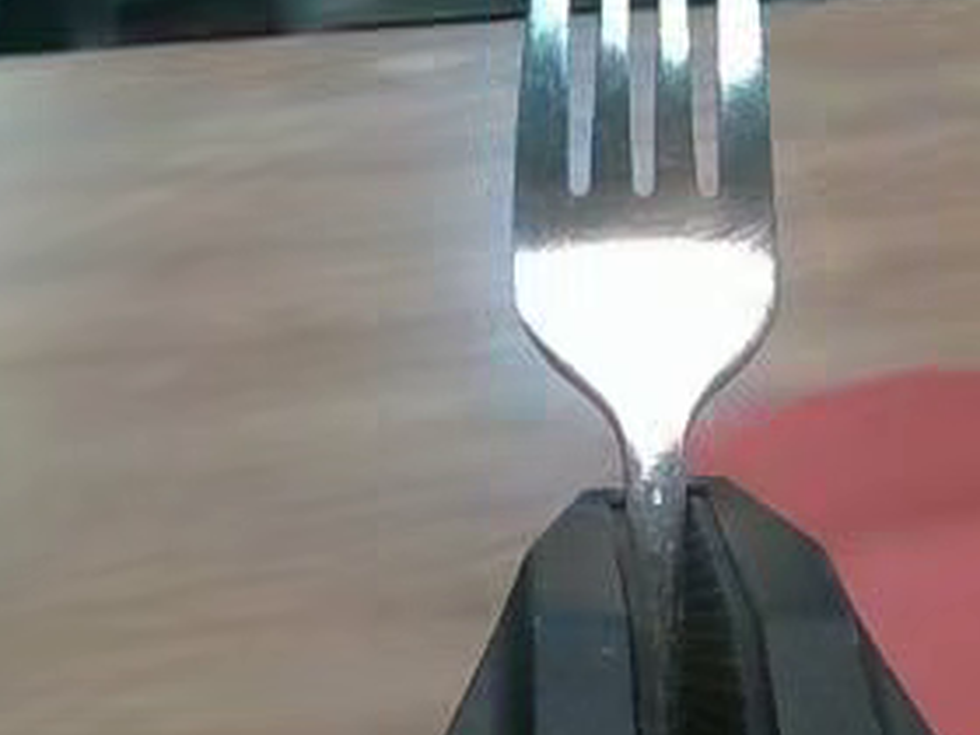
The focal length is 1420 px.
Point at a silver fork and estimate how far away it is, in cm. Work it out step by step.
Pixel: (642, 278)
Endpoints: (516, 236), (775, 236)
Size in the image = 775 - 516 = 259 px
Actual size ≈ 2.4 cm
Depth = focal length × actual size / size in the image = 1420 × 2.4 / 259 = 13.2 cm
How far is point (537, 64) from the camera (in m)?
0.15
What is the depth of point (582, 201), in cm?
13.3
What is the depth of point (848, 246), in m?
0.40
